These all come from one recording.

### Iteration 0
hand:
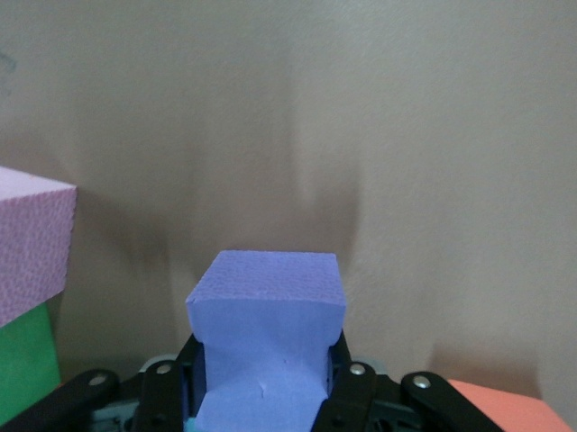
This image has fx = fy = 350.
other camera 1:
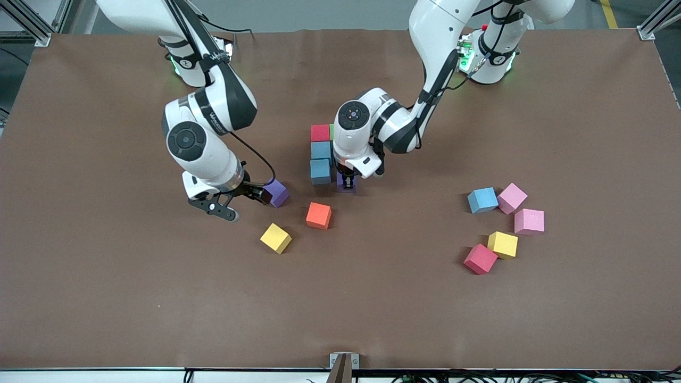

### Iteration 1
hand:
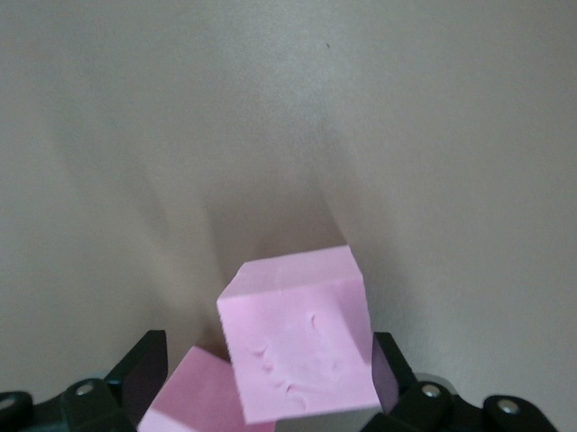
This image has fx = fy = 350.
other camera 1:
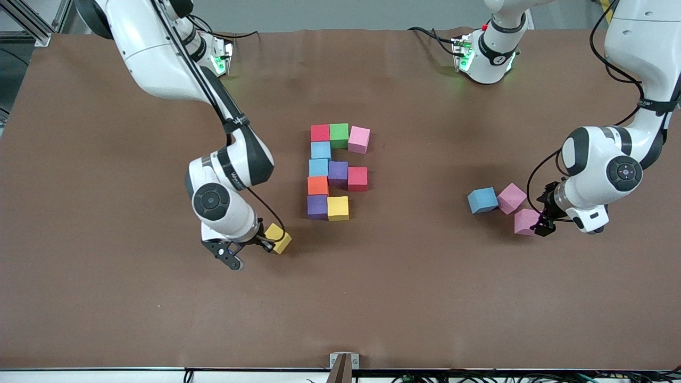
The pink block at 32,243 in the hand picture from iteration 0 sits 15.7 cm from the camera.
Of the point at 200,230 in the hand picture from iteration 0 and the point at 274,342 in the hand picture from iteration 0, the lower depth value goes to the point at 274,342 in the hand picture from iteration 0.
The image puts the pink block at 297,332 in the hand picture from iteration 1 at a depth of 15.1 cm.
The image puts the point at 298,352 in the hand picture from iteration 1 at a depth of 15.2 cm.
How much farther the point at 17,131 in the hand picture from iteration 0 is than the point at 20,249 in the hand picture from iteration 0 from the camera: 2.3 cm.
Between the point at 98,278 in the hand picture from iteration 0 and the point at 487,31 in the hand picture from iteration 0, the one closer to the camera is the point at 487,31 in the hand picture from iteration 0.
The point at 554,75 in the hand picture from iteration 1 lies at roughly 18.4 cm from the camera.
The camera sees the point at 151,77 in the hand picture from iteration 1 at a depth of 19.6 cm.
